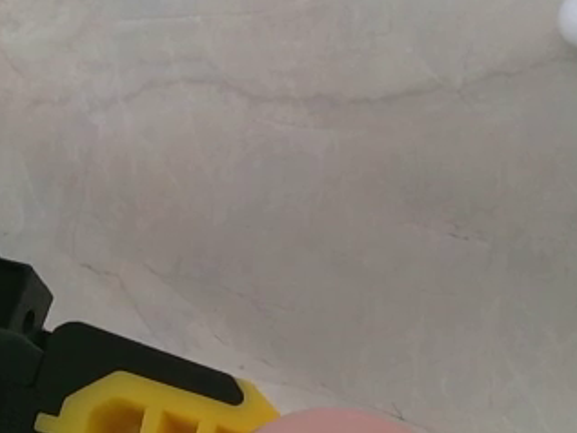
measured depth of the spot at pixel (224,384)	13.8 centimeters.
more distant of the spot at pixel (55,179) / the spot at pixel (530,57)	The spot at pixel (55,179).
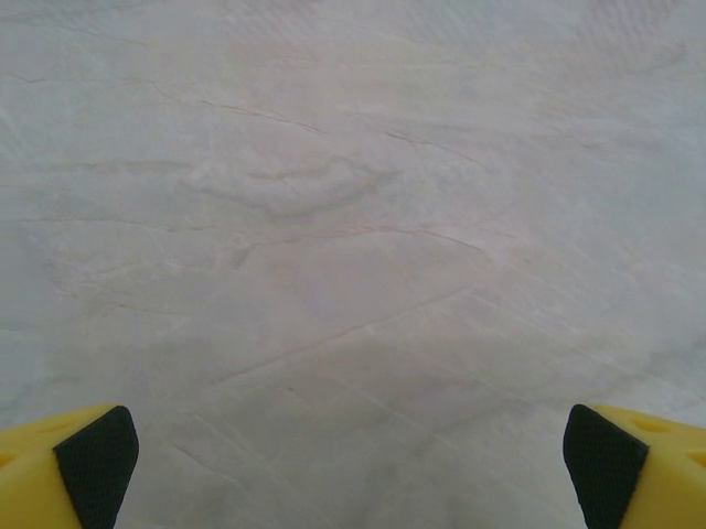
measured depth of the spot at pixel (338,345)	15.4 centimeters.
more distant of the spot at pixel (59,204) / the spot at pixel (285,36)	The spot at pixel (285,36).
